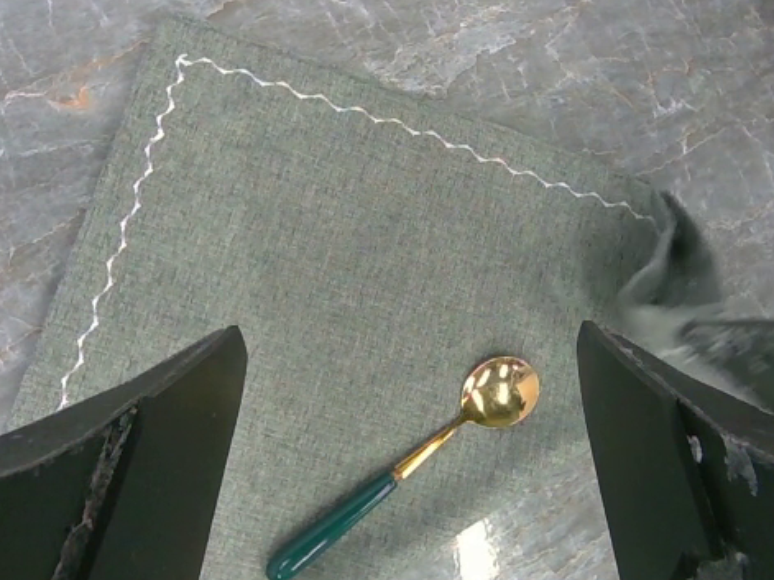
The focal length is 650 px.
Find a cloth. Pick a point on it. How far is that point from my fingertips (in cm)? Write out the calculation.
Where the fingertips would meet: pixel (409, 343), depth ≈ 14.9 cm
Cloth: pixel (387, 242), depth ≈ 38.3 cm
Ahead = object depth - fingertip depth = 38.3 - 14.9 = 23.4 cm
Right of the fingertips ≈ -1.6 cm
Down from the fingertips ≈ -3.0 cm
Straight-line distance = sqrt(ahead^2 + right^2 + down^2) = sqrt(23.4^2 + (-1.6)^2 + (-3.0)^2) = 23.6 cm
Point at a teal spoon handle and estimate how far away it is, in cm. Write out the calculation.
Pixel: (329, 529)
Edges: (268, 577), (393, 476)
Size in pixels = sqrt((393 - 268)^2 + (577 - 476)^2) = 161 px
Physical size ≈ 8.5 cm
Distance from the camera = focal length * physical size / size in pixels = 650 * 8.5 / 161 = 34.3 cm
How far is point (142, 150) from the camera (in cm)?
35.3
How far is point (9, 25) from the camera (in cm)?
34.3
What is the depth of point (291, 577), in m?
0.348
